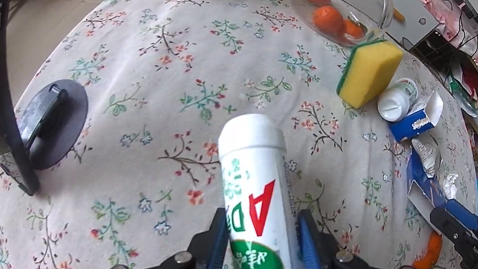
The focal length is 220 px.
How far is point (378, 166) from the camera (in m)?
0.201
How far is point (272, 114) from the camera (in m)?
0.178
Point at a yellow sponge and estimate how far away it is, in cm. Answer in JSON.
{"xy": [373, 63], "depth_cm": 16.2}
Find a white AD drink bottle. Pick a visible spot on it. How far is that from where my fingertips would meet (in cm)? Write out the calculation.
Where the fingertips would meet: at (261, 218), depth: about 13.1 cm
White AD drink bottle: at (261, 216), depth: about 9.5 cm
Forward = object depth - fingertip depth = 9.5 - 13.1 = -3.6 cm
Right of the fingertips: about 0.0 cm
Down from the fingertips: about -1.1 cm
Total distance = sqrt(forward^2 + right^2 + down^2) = sqrt((-3.6)^2 + 0.0^2 + (-1.1)^2) = 3.8 cm
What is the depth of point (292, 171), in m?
0.167
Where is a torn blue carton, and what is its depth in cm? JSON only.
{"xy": [423, 116], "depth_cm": 18.5}
